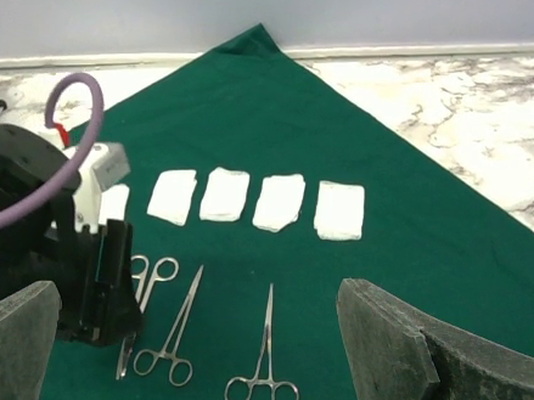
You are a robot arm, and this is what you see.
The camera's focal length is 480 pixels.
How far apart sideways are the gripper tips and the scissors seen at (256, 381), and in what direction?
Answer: right: 4.2 cm
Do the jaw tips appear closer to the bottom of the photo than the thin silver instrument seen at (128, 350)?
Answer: no
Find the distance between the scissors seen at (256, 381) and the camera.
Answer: 43.3 cm
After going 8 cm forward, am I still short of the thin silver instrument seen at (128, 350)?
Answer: yes
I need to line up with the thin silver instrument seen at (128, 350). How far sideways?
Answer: left: 8.1 cm
